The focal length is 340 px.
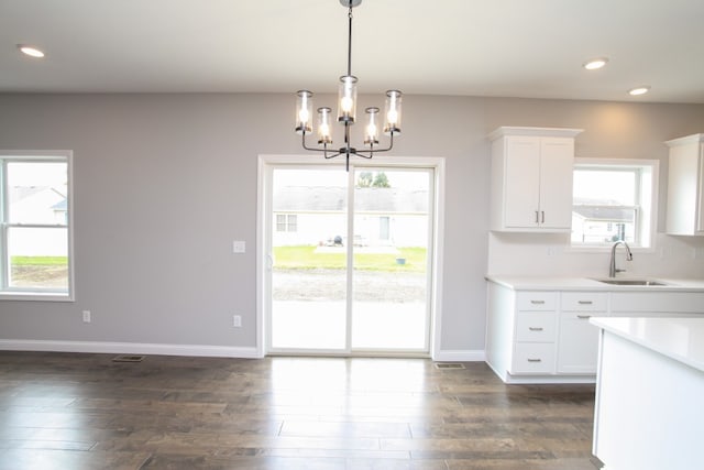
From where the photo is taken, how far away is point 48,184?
12.0 feet

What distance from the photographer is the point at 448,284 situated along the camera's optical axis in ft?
11.5

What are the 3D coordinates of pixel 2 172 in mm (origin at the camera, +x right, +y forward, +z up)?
(-3790, 3660, 680)

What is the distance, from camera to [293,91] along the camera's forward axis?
340 centimetres

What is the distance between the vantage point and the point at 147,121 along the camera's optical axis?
3.48 m

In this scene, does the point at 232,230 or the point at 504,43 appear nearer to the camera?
the point at 504,43

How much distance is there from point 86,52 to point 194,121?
977mm

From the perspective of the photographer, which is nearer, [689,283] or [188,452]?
[188,452]

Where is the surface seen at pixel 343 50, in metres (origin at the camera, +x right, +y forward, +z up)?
(-0.06, 2.56, 1.41)

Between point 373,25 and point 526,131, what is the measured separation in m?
1.78

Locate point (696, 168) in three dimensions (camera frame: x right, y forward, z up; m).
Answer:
(3.31, 3.24, 0.63)

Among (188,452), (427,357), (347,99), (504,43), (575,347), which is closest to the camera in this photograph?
(347,99)

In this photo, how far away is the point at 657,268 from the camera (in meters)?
3.55

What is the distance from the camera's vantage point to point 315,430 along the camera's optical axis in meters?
2.30

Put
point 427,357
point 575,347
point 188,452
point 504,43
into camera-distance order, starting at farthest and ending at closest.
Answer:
point 427,357 > point 575,347 > point 504,43 > point 188,452

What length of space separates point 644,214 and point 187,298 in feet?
16.1

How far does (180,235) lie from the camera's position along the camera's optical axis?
138 inches

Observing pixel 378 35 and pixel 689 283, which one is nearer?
pixel 378 35

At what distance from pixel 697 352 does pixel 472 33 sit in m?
2.18

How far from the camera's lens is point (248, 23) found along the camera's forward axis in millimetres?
2250

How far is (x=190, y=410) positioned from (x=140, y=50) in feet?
9.06

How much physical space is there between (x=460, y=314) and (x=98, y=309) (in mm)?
3808

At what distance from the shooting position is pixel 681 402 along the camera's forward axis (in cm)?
146
